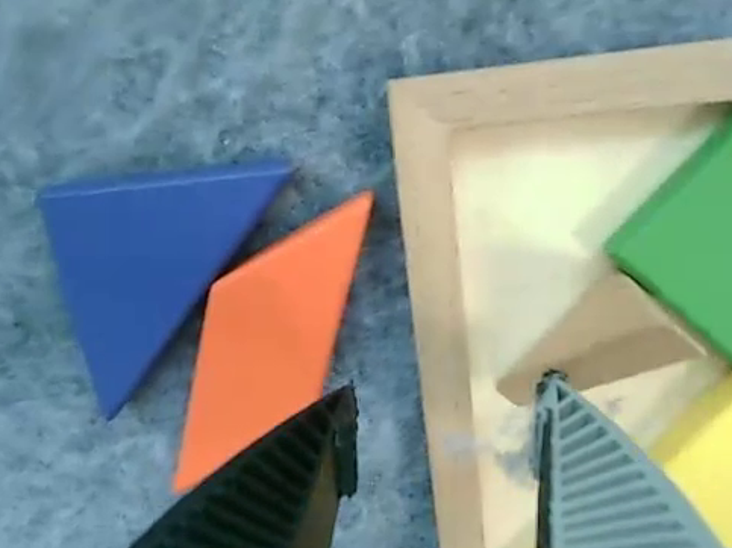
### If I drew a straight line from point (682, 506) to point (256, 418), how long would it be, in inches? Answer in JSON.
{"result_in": 3.1}

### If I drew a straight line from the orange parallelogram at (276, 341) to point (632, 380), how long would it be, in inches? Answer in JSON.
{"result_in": 2.8}

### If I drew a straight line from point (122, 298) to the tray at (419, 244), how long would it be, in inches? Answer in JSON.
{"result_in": 2.2}

